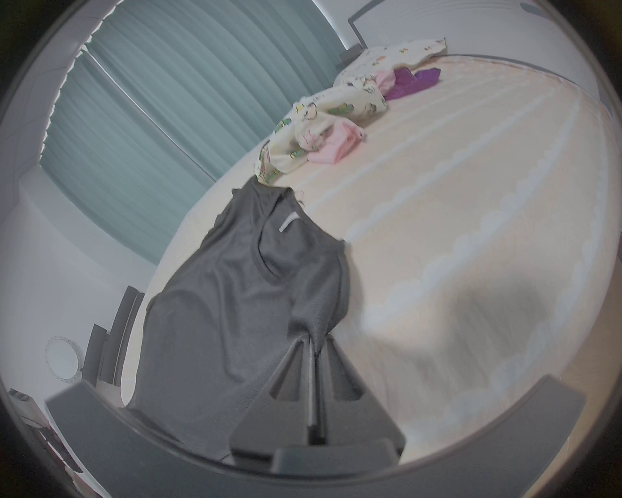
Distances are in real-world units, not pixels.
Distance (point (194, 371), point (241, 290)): 5.2 inches
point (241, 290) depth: 7.6 inches
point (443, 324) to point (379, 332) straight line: 1.6 inches
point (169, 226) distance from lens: 65.6 inches
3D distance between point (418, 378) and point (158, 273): 42.3 inches
